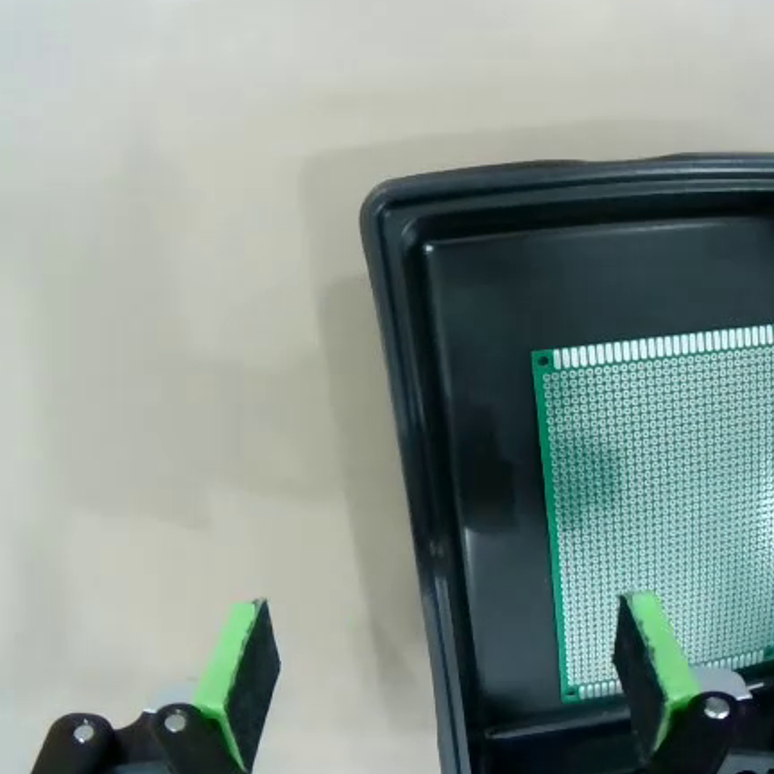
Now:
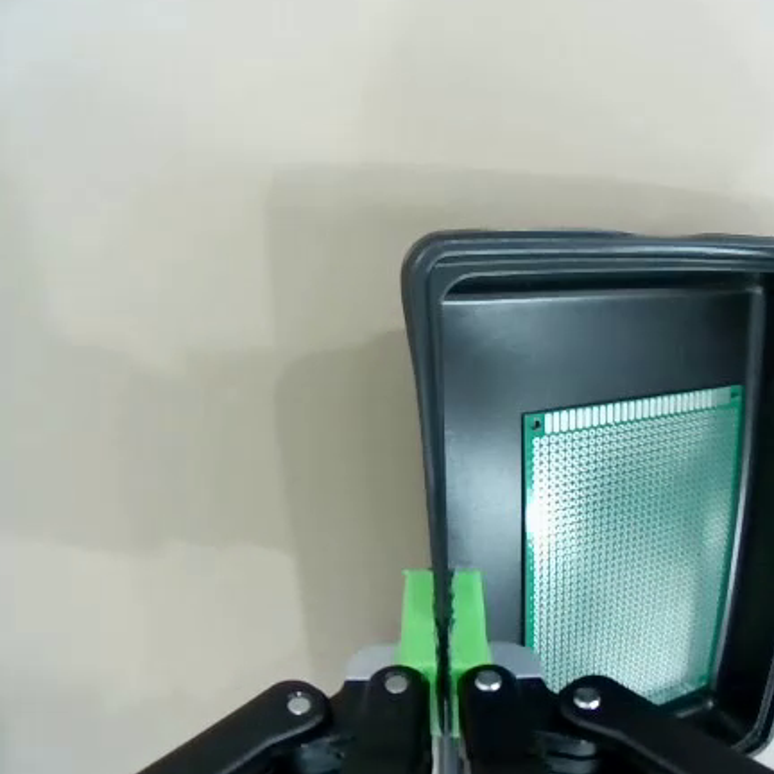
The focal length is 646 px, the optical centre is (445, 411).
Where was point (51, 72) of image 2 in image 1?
[56, 35]
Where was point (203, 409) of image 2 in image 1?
[185, 290]
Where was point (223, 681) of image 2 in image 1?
[218, 561]
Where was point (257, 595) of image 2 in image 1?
[242, 469]
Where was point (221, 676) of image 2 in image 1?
[216, 555]
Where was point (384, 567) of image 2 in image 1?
[361, 439]
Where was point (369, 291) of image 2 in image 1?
[323, 167]
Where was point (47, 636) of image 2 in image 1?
[67, 517]
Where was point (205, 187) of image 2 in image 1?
[177, 100]
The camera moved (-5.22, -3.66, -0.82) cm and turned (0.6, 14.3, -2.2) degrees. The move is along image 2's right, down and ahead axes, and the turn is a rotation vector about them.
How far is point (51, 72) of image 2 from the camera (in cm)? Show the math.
Match in image 1: (56, 35)
Lens distortion: too large to triangulate
Depth ≈ 13.0 cm
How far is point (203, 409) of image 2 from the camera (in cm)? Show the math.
Match in image 1: (185, 290)
Lens distortion: too large to triangulate
Depth ≈ 16.0 cm
